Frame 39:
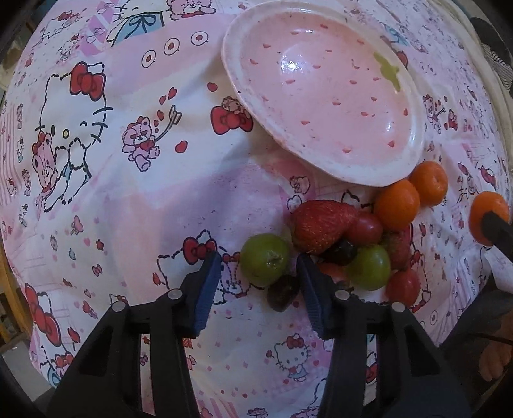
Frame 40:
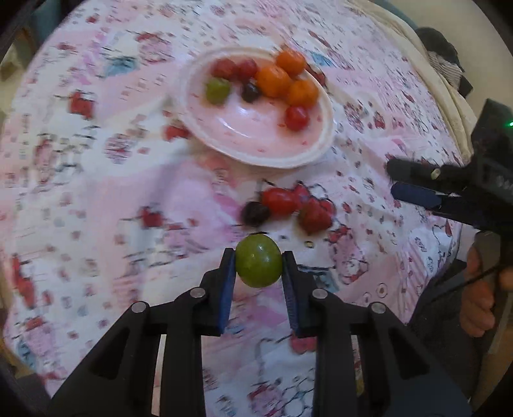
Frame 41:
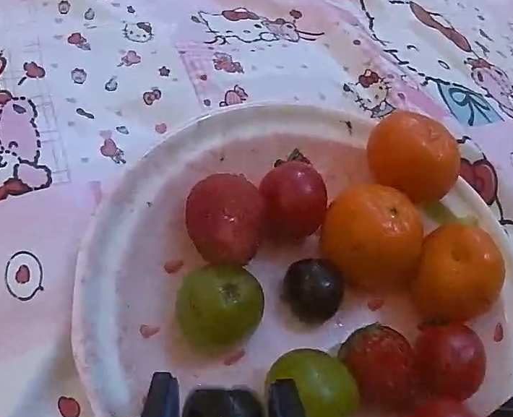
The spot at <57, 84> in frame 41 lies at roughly 19.5 centimeters from the camera.
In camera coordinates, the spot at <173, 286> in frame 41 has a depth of 16.5 centimeters.
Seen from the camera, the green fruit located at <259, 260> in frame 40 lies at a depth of 10.8 centimeters.
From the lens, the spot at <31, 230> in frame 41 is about 14.9 centimeters away.
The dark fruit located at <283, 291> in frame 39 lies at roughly 11.1 centimeters from the camera.
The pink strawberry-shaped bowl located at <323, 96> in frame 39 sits 14.2 centimeters from the camera.
